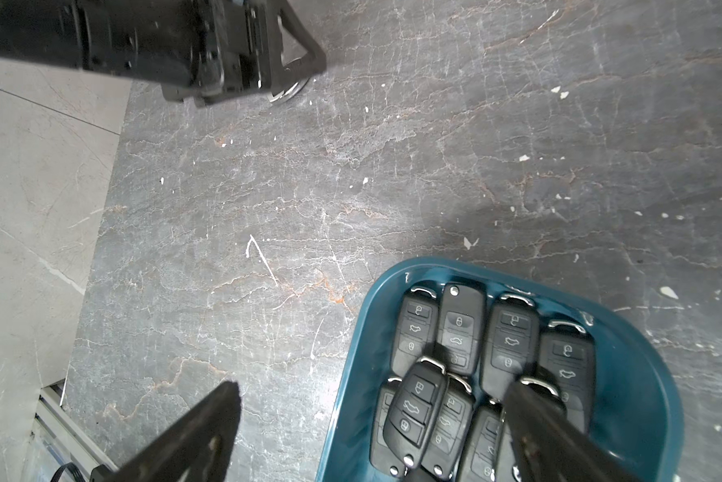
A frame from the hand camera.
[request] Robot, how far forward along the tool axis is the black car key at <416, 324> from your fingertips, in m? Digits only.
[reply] 0.104
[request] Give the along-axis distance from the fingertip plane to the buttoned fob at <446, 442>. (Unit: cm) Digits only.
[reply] 5.6
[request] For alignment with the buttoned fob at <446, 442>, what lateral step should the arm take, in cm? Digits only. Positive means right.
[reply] 5.1
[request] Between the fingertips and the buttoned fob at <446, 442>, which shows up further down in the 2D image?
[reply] the buttoned fob at <446, 442>
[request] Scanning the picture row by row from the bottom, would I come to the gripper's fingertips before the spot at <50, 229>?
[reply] yes
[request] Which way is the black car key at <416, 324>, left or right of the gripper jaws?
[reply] right
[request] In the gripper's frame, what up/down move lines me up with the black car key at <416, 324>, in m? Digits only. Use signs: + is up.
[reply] -0.067
